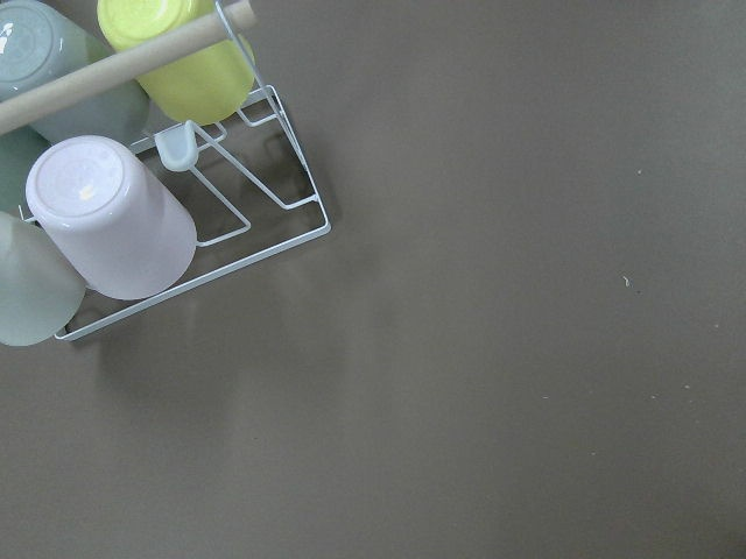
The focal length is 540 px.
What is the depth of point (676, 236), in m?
0.402
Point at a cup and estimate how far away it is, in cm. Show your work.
Pixel: (112, 218)
Endpoints: (50, 149), (171, 285)
Span in pixels = √((171 − 50)² + (285 − 149)²) = 182 px
Real span ≈ 10.0 cm
Distance = focal length × real span / span in pixels = 540 × 10.0 / 182 = 29.7 cm
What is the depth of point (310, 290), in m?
0.416
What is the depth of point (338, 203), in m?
0.428
